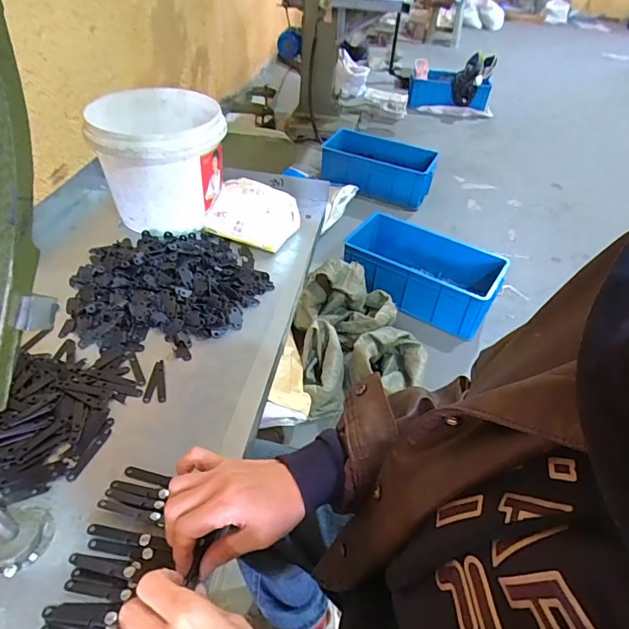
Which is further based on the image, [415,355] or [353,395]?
[415,355]

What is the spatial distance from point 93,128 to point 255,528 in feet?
1.73

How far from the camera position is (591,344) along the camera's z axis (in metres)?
0.19

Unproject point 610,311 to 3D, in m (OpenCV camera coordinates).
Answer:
(0.129, -0.001, 0.194)

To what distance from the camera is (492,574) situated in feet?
0.67

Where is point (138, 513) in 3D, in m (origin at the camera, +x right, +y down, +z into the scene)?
(-0.145, 0.164, 0.367)

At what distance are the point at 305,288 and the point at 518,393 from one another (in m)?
1.29

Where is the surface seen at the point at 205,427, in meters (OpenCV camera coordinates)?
(-0.107, 0.111, 0.437)

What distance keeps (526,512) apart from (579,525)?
1.26 inches

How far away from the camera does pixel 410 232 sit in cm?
189.5

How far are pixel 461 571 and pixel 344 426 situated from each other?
0.579ft

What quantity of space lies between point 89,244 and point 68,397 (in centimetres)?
28.6

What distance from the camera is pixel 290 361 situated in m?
1.41

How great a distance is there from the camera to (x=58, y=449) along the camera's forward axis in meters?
0.41

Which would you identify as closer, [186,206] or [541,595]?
[541,595]

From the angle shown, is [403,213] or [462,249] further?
[403,213]

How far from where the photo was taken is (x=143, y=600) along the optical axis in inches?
11.03

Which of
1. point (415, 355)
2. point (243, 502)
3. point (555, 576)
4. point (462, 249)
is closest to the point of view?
point (555, 576)

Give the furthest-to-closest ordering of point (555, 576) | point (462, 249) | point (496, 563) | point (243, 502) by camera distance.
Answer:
point (462, 249) > point (243, 502) > point (496, 563) > point (555, 576)

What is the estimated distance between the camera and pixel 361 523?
35.8cm

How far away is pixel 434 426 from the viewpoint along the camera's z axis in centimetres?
28.9

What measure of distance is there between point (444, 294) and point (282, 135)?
2.900 ft

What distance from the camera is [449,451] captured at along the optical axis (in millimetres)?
272
